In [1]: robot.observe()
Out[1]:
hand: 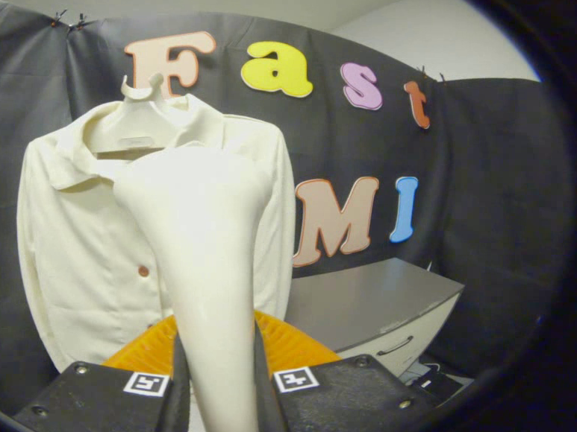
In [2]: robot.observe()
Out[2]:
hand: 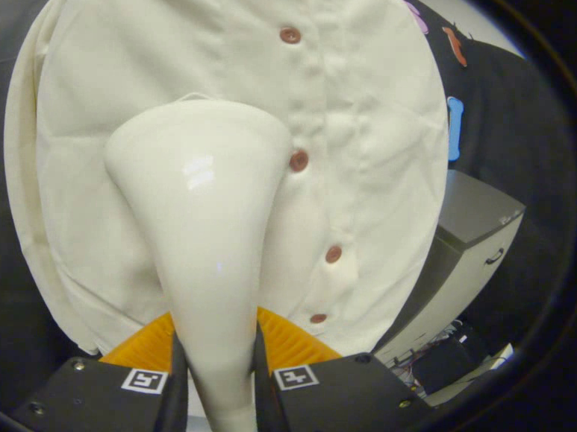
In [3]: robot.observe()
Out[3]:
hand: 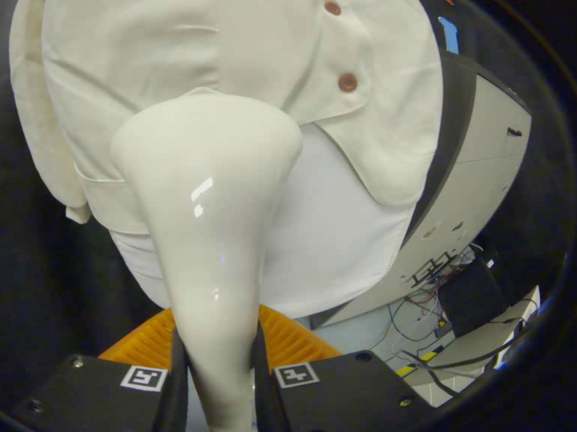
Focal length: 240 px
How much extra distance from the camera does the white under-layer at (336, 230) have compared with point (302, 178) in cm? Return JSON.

{"estimate_cm": 4.8}

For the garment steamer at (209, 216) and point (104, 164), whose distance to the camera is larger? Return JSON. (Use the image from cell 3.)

{"estimate": "point (104, 164)"}

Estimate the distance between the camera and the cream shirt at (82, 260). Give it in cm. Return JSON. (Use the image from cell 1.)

{"estimate_cm": 22.5}

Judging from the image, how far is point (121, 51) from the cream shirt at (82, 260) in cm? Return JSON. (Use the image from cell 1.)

{"estimate_cm": 68.2}

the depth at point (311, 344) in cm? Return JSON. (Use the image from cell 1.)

{"estimate_cm": 10.0}

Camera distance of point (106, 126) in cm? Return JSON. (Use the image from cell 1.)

{"estimate_cm": 23.4}

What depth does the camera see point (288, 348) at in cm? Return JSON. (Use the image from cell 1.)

{"estimate_cm": 9.6}

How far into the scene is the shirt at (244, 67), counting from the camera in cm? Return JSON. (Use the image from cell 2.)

{"estimate_cm": 12.0}

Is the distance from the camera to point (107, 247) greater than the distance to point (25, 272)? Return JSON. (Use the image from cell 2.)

{"estimate": false}

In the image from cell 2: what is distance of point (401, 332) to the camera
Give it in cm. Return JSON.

{"estimate_cm": 31.8}

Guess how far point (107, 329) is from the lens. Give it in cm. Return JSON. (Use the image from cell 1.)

{"estimate_cm": 23.7}

